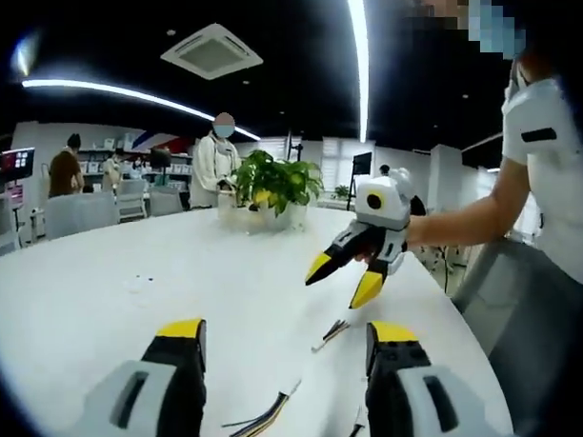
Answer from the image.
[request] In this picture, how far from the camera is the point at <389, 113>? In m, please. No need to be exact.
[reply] 3.43 m from the camera.
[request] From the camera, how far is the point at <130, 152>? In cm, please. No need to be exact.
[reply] I'd estimate 368 cm.
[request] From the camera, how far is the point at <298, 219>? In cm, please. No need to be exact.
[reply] That's 81 cm.
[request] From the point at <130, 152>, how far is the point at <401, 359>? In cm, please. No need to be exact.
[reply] It's about 574 cm.
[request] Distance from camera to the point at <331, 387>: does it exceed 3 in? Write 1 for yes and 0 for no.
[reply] 1
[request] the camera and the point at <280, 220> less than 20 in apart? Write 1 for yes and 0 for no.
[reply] 0
